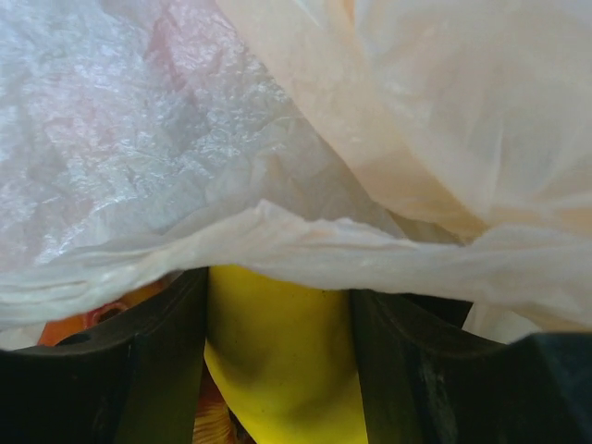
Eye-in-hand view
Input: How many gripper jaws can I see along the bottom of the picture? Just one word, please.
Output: Two
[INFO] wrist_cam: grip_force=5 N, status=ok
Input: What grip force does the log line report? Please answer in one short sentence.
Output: The log reports a grip force of 5 N.
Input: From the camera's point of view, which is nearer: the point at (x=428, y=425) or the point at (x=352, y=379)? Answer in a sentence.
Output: It's the point at (x=428, y=425).
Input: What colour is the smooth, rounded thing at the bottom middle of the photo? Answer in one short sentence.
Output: It is yellow.
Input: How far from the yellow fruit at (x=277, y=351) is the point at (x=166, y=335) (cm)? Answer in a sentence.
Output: The distance is about 4.3 centimetres.
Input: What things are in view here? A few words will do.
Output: Crinkled plastic bag, smooth yellow object, orange objects, black gripper jaws
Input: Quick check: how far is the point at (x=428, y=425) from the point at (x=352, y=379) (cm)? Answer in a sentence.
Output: It comes to 6.6 centimetres.
